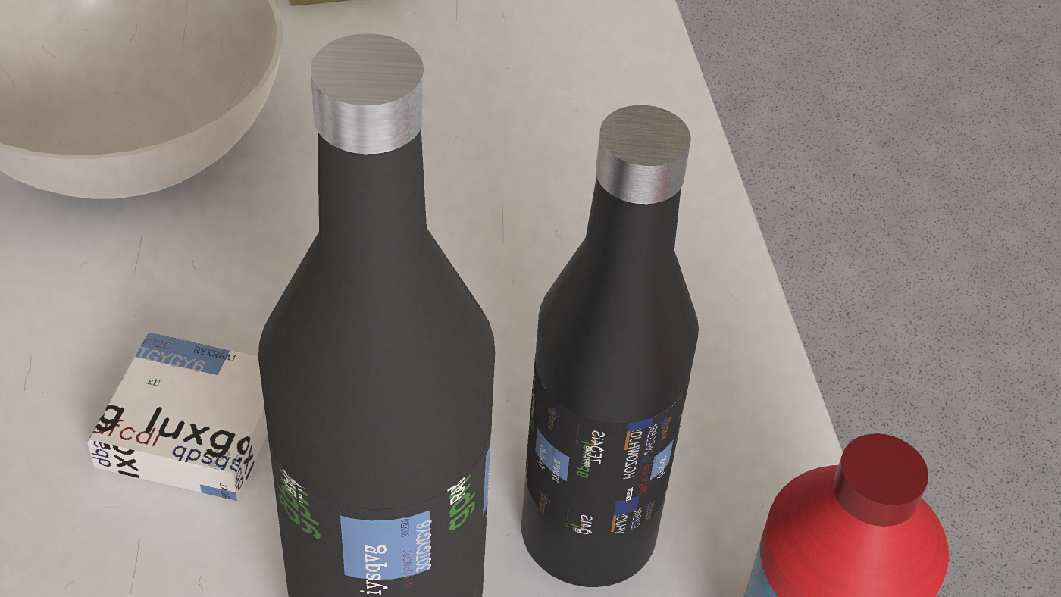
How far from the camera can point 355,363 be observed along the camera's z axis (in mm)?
452

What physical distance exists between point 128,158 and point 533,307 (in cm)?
20.8

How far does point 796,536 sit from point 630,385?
0.080 metres

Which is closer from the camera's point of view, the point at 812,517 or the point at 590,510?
the point at 812,517

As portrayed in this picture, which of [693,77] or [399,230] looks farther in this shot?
[693,77]

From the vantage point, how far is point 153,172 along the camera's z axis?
0.734 meters

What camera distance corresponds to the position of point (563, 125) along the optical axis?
846mm

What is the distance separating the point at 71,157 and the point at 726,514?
345 millimetres

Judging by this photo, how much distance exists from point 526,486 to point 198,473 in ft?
0.473

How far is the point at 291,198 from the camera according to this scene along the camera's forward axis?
796mm

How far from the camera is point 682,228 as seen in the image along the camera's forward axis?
796mm

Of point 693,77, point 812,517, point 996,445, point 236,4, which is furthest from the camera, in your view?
point 996,445

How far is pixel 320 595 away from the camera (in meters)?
0.540

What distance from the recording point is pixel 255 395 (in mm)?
681

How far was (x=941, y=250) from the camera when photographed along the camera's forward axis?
212.3cm

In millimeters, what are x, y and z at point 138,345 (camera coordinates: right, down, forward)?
(-188, 22, 724)

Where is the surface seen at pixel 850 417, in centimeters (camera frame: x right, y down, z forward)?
(40.5, 15.1, 191.3)

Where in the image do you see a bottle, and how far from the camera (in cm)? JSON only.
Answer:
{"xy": [377, 358], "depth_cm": 45.1}
